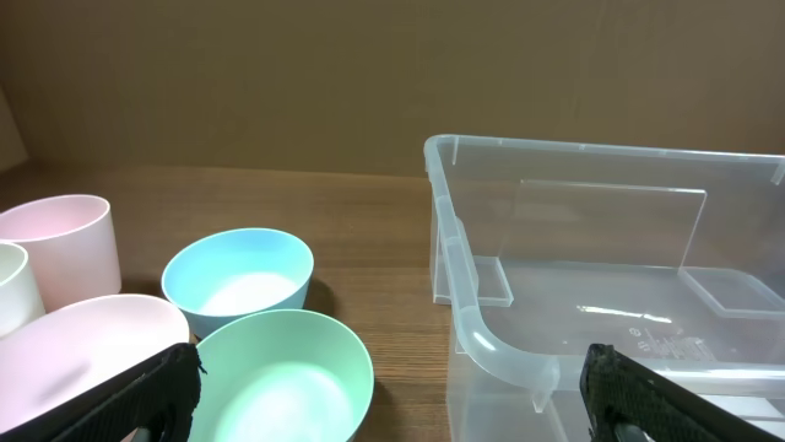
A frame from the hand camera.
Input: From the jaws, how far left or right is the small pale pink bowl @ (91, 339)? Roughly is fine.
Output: 9 inches to the left to line up with the small pale pink bowl @ (91, 339).
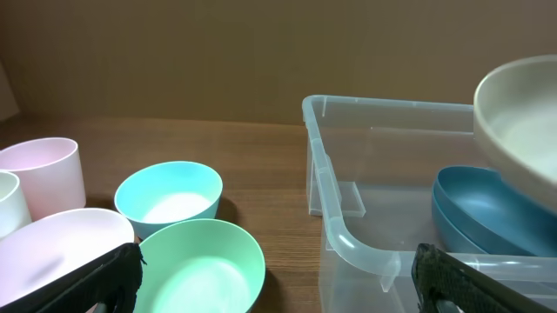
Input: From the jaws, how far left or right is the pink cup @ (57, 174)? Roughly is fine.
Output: 9 inches to the left to line up with the pink cup @ (57, 174).
